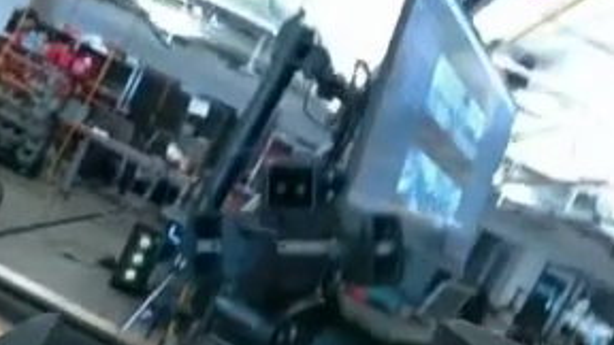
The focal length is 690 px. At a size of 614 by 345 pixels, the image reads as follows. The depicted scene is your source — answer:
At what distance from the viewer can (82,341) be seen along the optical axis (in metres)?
0.57

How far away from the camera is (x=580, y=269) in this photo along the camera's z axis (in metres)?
3.89

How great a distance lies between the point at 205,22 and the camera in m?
4.55

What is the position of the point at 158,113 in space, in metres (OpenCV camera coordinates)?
(-0.965, -0.379, 4.413)

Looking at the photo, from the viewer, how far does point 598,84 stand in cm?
425.9

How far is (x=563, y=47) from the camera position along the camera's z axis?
14.108ft

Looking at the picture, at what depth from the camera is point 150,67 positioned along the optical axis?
4431 millimetres

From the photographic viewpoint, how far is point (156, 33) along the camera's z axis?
14.666ft

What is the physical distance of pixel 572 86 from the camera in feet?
14.07

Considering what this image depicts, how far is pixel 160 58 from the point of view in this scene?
4459 mm
